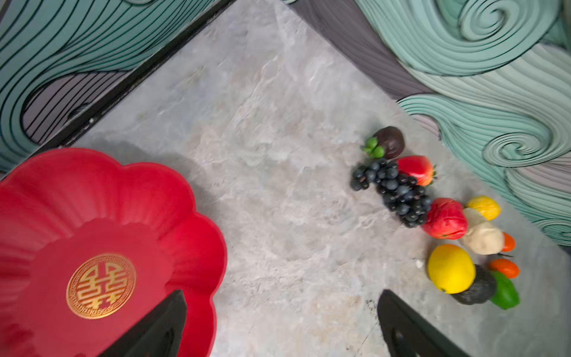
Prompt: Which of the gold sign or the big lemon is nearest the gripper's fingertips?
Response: The gold sign.

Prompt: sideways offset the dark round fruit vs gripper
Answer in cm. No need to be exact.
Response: 21 centimeters to the right.

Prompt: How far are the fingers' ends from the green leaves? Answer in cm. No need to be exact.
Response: 36 centimeters.

